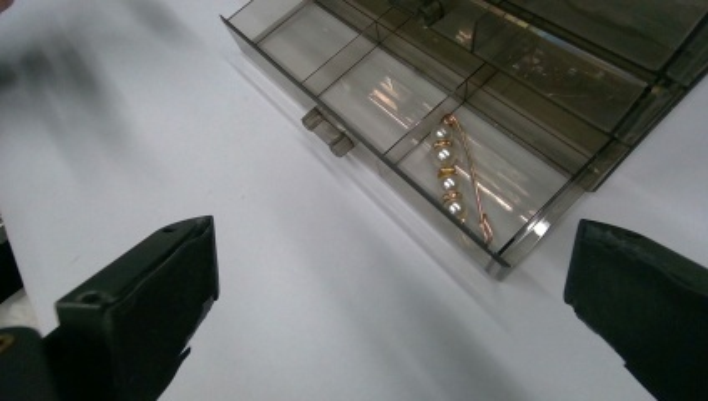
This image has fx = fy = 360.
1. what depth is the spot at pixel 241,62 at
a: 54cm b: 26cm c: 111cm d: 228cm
b
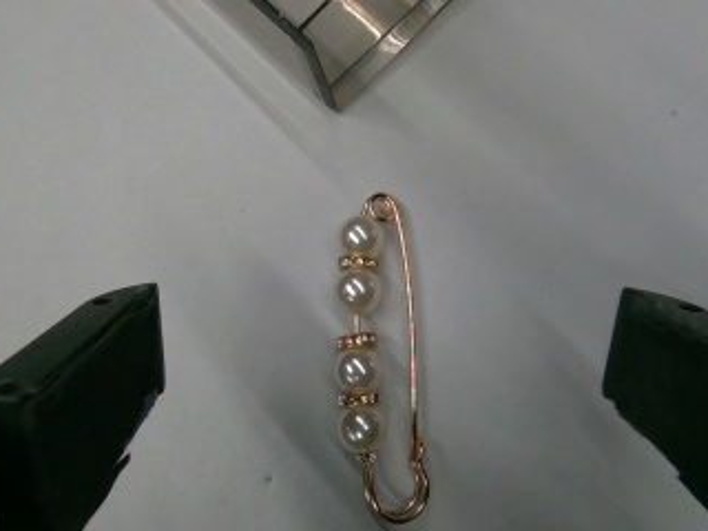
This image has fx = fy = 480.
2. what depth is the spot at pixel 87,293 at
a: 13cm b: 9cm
a
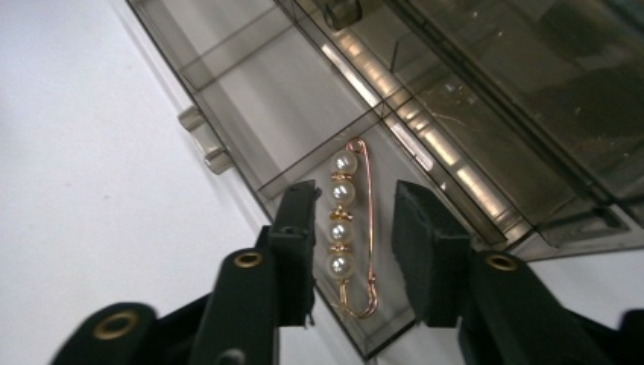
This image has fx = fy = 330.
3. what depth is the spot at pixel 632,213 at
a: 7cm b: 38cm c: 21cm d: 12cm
a
